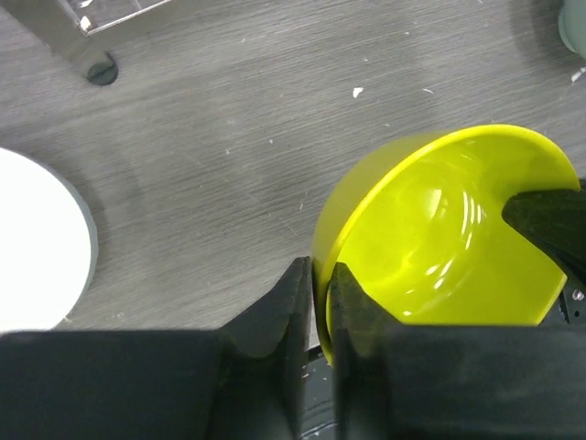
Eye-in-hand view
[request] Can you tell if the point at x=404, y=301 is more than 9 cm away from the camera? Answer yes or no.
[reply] yes
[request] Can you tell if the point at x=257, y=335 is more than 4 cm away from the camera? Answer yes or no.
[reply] yes
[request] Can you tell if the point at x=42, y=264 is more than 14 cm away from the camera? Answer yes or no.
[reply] yes
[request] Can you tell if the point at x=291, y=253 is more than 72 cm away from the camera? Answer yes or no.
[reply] no
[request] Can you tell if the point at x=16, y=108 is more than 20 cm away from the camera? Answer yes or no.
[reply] yes
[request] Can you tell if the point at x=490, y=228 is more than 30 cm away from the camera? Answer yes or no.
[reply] no
